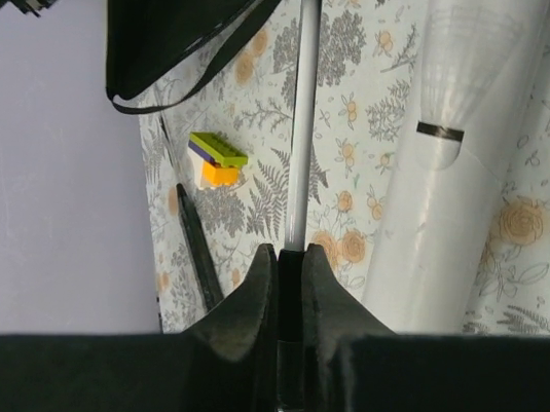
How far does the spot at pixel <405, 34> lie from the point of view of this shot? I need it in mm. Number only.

321

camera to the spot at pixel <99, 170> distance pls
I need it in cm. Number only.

87.5

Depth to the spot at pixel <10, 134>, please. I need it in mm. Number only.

801

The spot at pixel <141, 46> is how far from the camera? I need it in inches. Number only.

20.2

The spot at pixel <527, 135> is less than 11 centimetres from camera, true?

No

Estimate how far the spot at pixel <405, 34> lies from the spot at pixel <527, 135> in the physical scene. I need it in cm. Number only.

12.1

